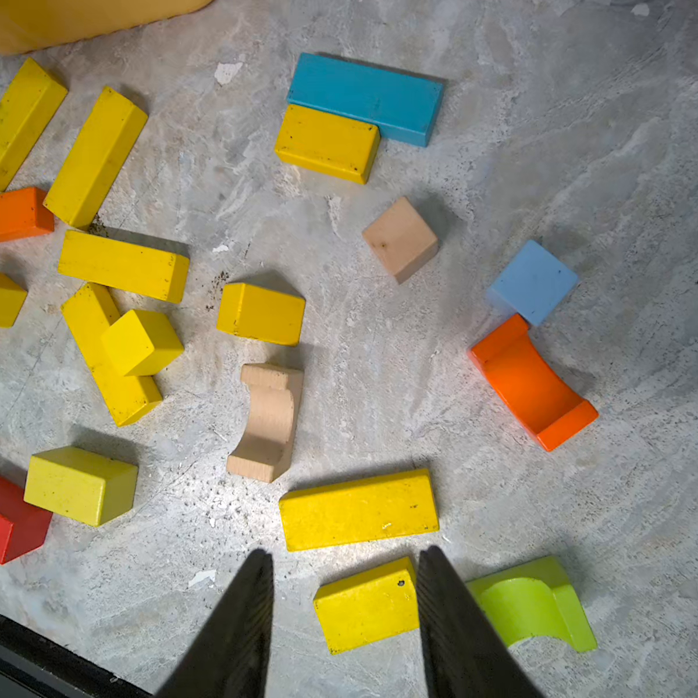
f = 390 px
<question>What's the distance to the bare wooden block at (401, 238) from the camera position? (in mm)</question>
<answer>~211 mm</answer>
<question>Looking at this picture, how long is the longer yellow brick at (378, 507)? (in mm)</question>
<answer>~89 mm</answer>
